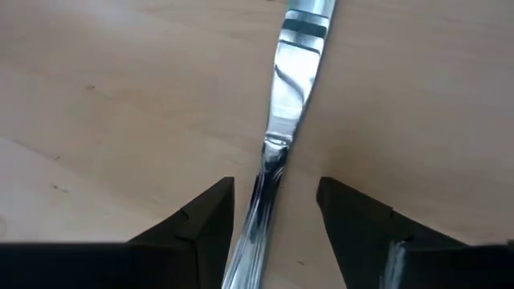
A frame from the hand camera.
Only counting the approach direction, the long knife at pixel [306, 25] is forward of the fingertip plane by 2.1 cm.
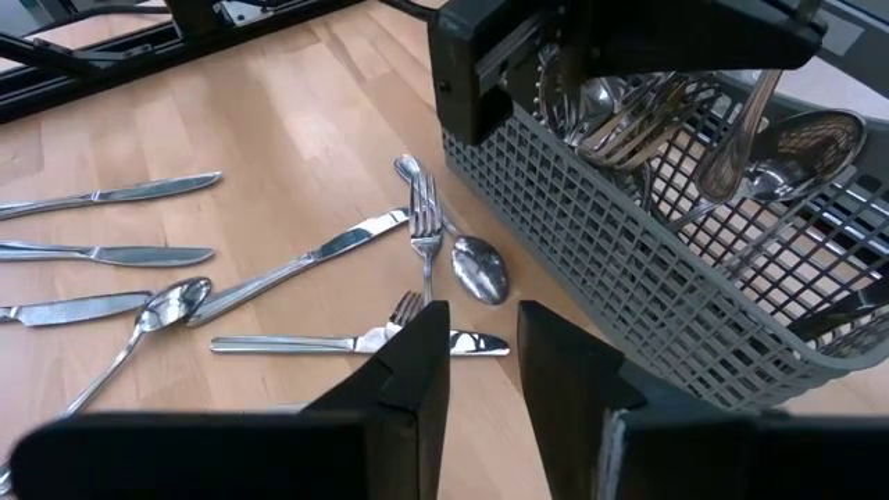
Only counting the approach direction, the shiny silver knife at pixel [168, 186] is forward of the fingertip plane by 33.2 cm.
